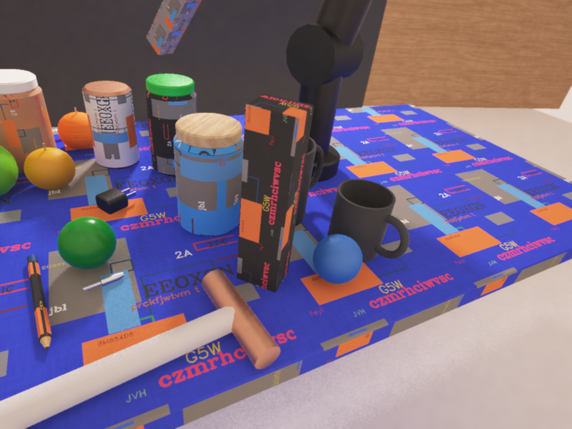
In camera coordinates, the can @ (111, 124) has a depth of 543 mm.
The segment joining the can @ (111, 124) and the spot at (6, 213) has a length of 181 mm.
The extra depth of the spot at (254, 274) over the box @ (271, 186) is 67 mm.
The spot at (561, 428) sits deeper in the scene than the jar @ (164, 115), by 563 mm.
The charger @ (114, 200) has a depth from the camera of 482 mm.
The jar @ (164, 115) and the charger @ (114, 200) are 141 mm apart.
